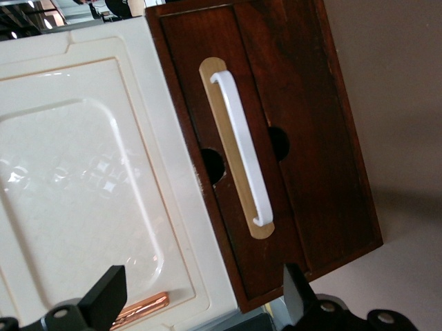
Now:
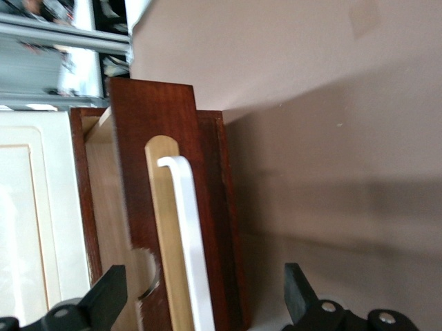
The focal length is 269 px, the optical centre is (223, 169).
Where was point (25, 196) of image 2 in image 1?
[125, 110]
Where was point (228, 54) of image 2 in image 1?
out of view
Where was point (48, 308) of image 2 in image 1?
[168, 218]
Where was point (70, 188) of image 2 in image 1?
[162, 97]
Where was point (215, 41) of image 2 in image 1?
out of view
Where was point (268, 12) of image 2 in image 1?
out of view
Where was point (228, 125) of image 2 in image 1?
out of view
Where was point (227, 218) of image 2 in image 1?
[341, 117]
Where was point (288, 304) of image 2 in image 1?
on the gripper
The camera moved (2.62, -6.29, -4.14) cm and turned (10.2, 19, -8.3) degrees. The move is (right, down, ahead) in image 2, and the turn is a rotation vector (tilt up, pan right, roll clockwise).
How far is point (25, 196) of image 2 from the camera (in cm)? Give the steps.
In image 1: (125, 110)
Lens distortion: small
Corrected for the turn = (125, 110) rotated by (-10.2, -19, 8.3) degrees = (19, 130)
Disparity in y = 130 − 196 = -66 px
Pixels from centre = 130 − 169 = -39 px
Depth = (focal length × move down − pixels from centre × move ahead) ÷ disparity = (269 × (-6.29) − (-39) × (-4.14)) ÷ (-66) = (-1692.01 − 161.46) ÷ (-66) = -1853.47 ÷ (-66) = 28.1 cm
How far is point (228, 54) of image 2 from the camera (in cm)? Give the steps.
In image 1: out of view, so can't triangulate
Estimated depth ≈ 37.6 cm
